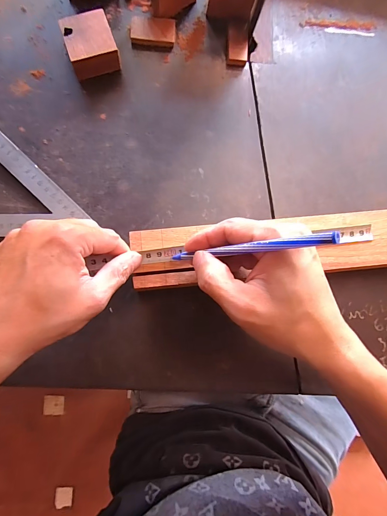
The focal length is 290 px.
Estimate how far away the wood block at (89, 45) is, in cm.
34.4
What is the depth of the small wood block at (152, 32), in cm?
36.9
